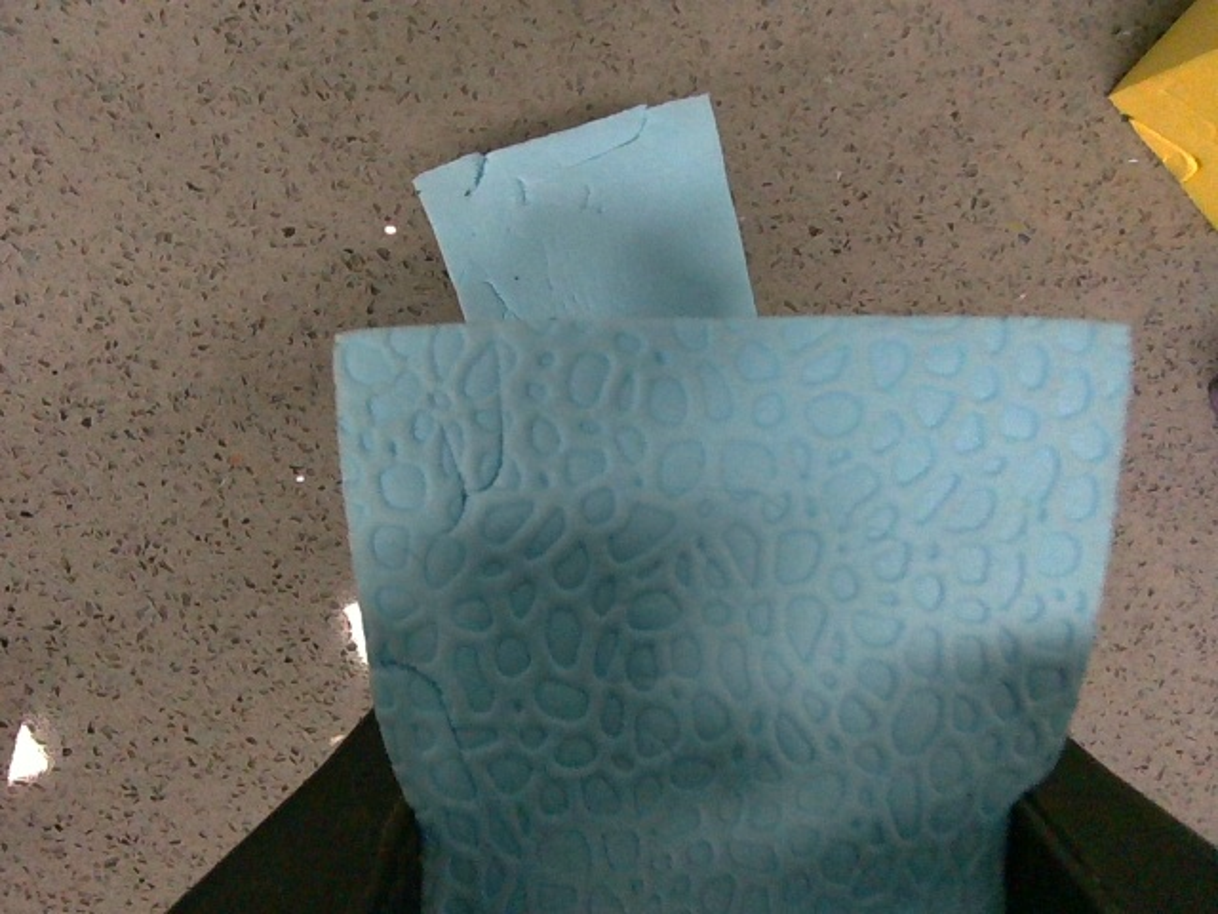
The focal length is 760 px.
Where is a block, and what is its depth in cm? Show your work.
Pixel: (729, 598)
Edges: (364, 615), (1095, 615)
Apparent span = 1095 - 364 = 731 px
Real span ≈ 5.8 cm
Distance = focal length * real span / apparent span = 760 * 5.8 / 731 = 6.0 cm
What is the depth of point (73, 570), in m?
0.192
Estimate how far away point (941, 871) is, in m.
0.064
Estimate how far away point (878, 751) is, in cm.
6.1
